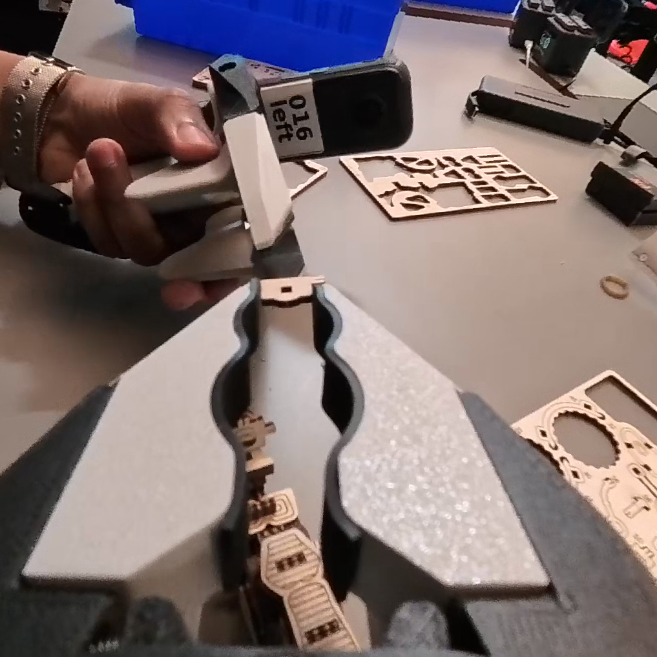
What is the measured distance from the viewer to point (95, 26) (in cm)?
55.2

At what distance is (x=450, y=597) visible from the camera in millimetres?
64

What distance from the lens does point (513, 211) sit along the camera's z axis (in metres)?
0.43

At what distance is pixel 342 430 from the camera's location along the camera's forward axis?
10.9 centimetres

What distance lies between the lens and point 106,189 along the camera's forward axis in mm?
220

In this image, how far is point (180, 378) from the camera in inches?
3.71

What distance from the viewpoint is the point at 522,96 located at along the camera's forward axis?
1.852 feet

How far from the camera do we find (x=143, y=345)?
253 mm

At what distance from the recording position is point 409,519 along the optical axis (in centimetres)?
7.2
